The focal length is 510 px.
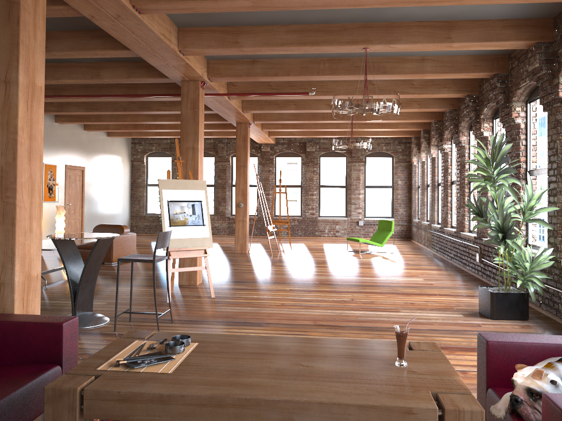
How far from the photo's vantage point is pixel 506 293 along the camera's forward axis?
5700mm

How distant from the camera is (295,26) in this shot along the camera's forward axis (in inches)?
234

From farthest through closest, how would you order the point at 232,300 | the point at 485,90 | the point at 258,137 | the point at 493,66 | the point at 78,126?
the point at 258,137, the point at 78,126, the point at 485,90, the point at 493,66, the point at 232,300

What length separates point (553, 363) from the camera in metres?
2.30

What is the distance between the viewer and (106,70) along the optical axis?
25.3ft

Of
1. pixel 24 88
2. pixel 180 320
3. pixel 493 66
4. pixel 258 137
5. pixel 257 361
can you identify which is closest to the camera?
pixel 257 361

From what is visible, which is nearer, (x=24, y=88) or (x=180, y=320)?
(x=24, y=88)

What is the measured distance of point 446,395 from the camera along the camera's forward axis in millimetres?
2081

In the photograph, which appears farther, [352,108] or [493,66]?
[493,66]

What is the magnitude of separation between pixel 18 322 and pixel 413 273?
7.32m

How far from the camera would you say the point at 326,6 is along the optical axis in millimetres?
4664

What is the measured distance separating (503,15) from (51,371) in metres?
5.57

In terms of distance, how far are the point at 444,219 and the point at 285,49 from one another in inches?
272

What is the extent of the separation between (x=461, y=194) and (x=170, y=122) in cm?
684

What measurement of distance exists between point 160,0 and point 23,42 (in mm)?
1690

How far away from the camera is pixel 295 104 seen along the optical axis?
10346 mm

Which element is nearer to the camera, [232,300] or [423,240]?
[232,300]

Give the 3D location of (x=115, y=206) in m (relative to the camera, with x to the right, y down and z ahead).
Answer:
(-5.24, -0.14, 16.09)

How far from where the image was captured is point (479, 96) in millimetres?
8546

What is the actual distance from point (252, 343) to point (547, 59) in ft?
16.1

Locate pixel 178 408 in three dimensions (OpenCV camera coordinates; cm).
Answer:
(-41, 79, 206)

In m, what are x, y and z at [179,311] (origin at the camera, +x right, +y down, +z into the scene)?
(-1.18, 1.17, 5.97)

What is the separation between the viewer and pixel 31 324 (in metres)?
2.99
